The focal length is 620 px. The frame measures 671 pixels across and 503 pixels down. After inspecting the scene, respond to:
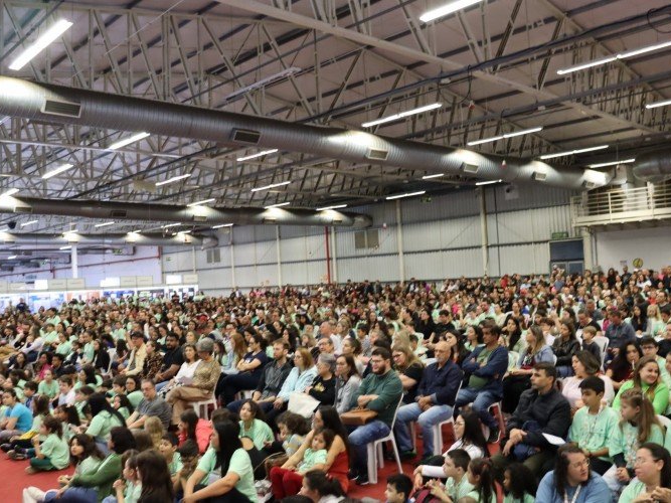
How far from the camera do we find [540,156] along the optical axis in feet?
57.6

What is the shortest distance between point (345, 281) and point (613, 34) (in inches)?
753

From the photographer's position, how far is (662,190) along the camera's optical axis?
18.5m

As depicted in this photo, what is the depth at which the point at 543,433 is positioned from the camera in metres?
4.59

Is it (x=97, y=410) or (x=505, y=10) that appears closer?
(x=97, y=410)

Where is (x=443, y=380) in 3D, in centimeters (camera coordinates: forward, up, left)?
(628, -132, -110)

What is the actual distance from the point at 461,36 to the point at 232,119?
16.1 feet

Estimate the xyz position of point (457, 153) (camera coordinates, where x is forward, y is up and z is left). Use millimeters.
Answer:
(15426, 2456, -3049)

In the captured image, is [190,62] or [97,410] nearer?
[97,410]

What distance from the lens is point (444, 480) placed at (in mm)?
4471

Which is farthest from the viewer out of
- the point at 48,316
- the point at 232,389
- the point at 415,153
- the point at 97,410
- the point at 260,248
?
the point at 260,248

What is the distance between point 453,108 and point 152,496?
41.1ft

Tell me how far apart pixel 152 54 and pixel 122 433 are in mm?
9177

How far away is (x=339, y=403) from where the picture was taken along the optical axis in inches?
247

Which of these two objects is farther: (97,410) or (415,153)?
(415,153)

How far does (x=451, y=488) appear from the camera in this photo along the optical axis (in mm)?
4101

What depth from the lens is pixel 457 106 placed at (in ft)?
51.7

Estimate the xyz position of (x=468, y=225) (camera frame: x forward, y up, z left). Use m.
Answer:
(24.71, 1.03, -5.33)

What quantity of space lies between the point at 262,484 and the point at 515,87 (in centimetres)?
884

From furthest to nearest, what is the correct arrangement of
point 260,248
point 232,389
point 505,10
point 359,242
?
1. point 260,248
2. point 359,242
3. point 505,10
4. point 232,389

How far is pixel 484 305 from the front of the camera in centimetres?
1254

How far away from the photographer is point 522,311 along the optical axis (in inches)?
491

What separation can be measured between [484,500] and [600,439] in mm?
1174
